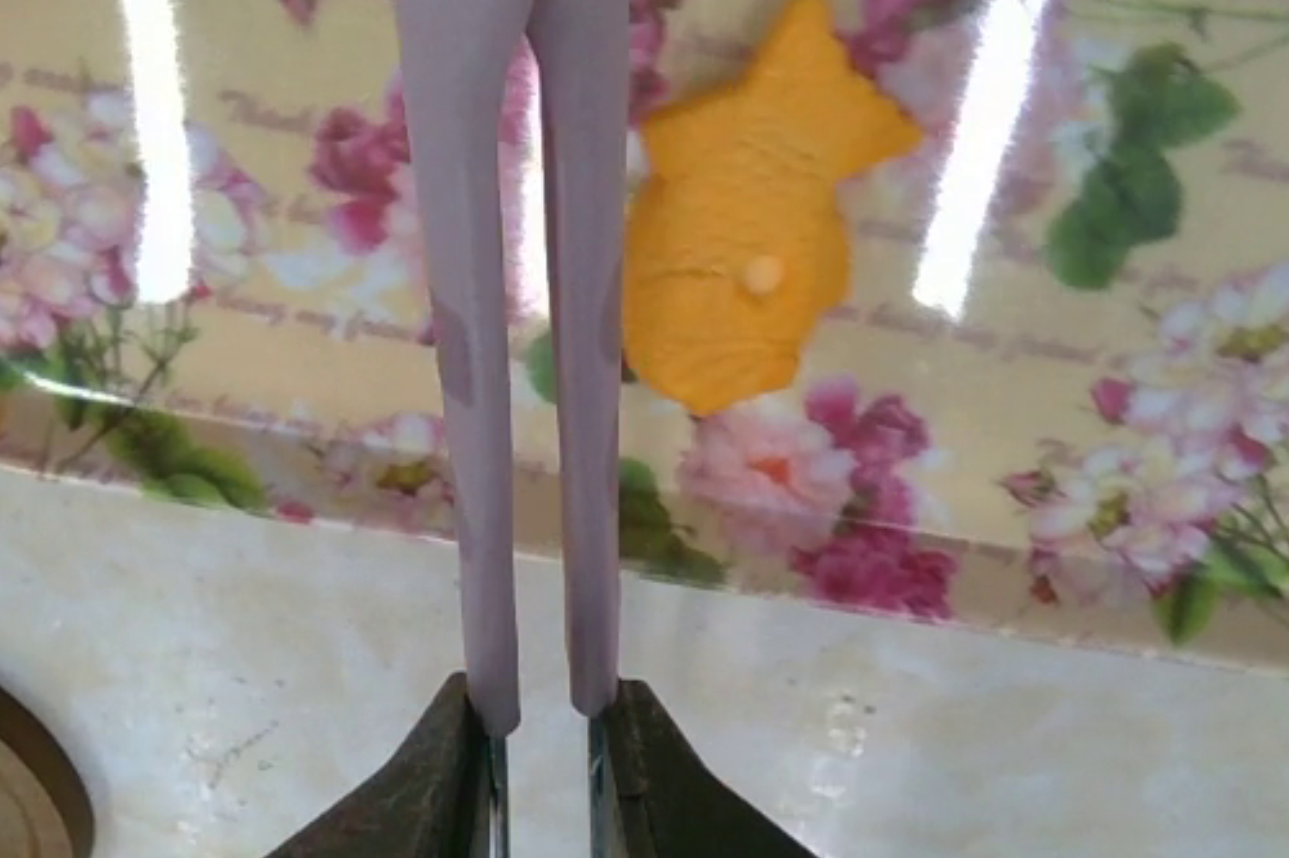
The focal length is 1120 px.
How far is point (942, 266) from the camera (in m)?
0.182
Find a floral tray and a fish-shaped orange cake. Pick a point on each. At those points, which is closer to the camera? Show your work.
Floral tray: at (1228, 403), depth: about 18.9 cm
Fish-shaped orange cake: at (736, 225), depth: about 16.5 cm
Comparison: 16.5 < 18.9
Closer to the camera: fish-shaped orange cake
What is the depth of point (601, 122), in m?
0.112
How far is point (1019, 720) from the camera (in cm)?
23.8
